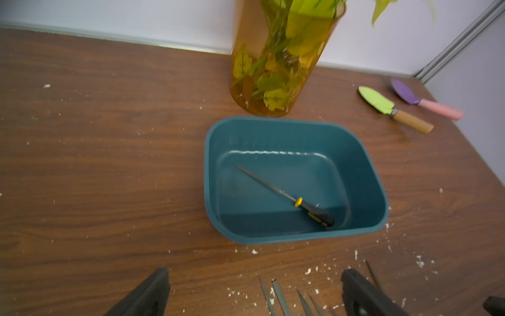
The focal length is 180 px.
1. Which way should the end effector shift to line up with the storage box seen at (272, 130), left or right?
Right
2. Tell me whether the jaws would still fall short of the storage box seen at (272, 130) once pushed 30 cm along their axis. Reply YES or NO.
NO
